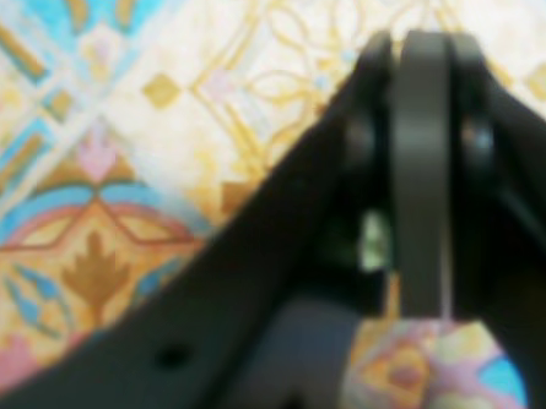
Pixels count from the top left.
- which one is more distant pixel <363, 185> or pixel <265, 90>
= pixel <265, 90>
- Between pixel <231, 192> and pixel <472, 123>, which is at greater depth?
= pixel <231, 192>
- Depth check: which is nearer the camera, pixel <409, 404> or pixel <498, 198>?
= pixel <498, 198>
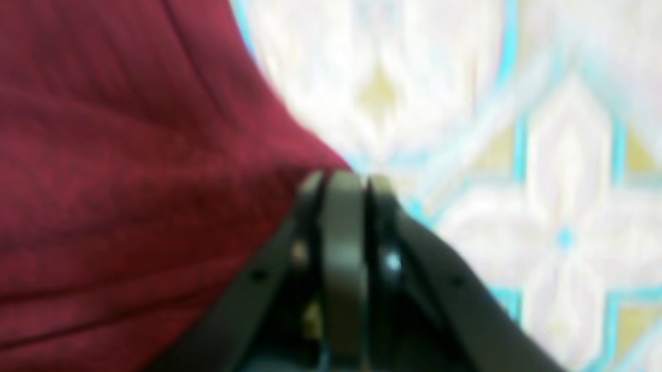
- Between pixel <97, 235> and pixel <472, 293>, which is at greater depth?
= pixel <97, 235>
